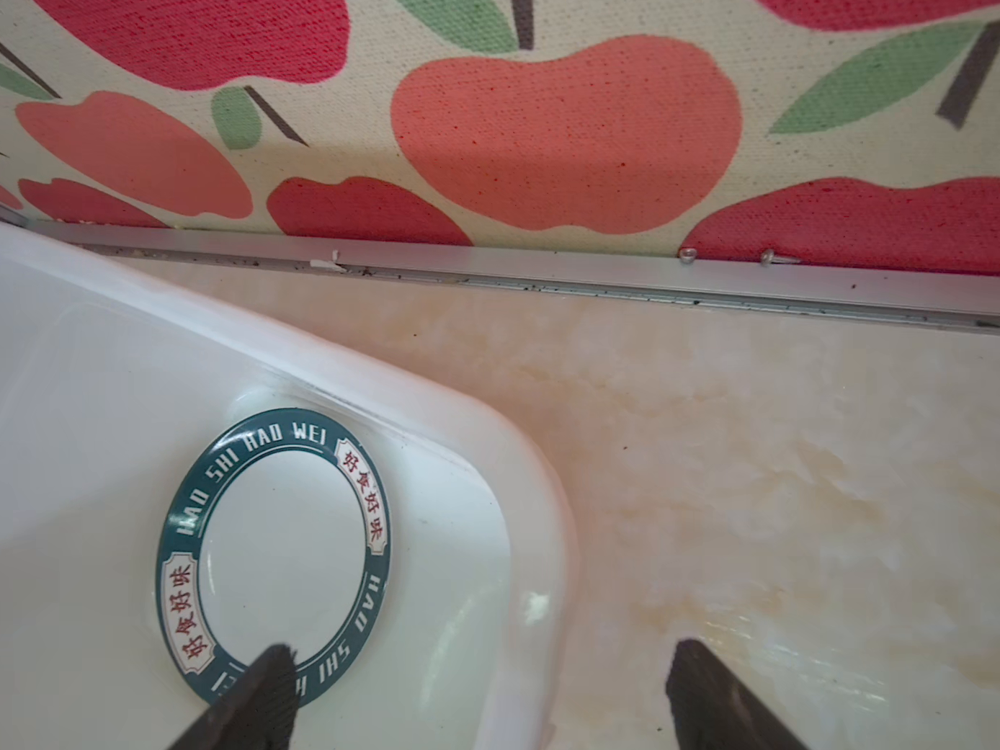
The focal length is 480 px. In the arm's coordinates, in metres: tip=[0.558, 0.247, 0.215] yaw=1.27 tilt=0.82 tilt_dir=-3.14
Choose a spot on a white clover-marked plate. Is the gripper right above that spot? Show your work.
White clover-marked plate: at (274, 551)
Where the gripper would land: (520, 638)
Gap right in the image: about -0.205 m
Gap up in the image: about 0.023 m
Image right, in the arm's axes = (cos(yaw), sin(yaw)) = (cos(1.27), sin(1.27)) = (0.296, 0.955)
Image up, in the arm's axes = (-sin(yaw), cos(yaw)) = (-0.955, 0.296)
Move = gap right * image right + gap up * image up = -0.205 * (0.296, 0.955) + 0.023 * (-0.955, 0.296) = (-0.083, -0.189) m
Target = tip + move = (0.558, 0.247) + (-0.083, -0.189) = (0.475, 0.058) m
Length of the move = sqrt((-0.083)^2 + (-0.189)^2) = 0.206 m
Lined up (within 0.02 m)? 0.206 >= 0.02, so no
